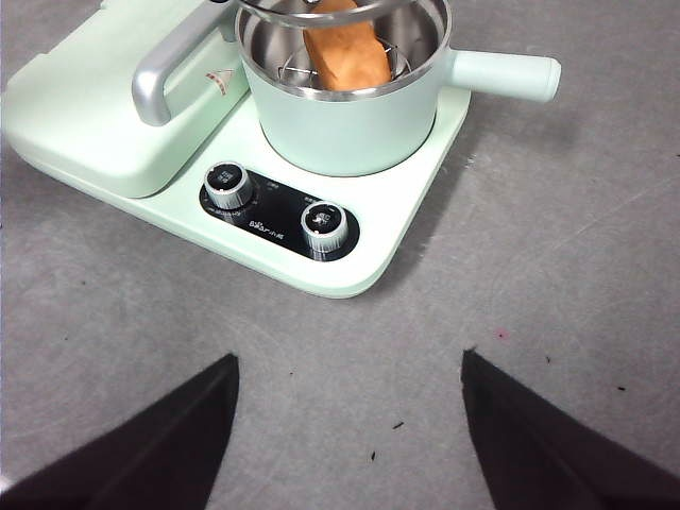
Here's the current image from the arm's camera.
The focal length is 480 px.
1. How far forward until the jaws are level with the orange-brown potato near <342, 51>?
0.269 m
2. What left/right and up/down correction puts the orange-brown potato near <342, 51> dead ahead of the jaws?
Left by 0.005 m; up by 0.083 m
3. From where this photo was taken, how far away is the steamer near <351, 118>?
0.331 m
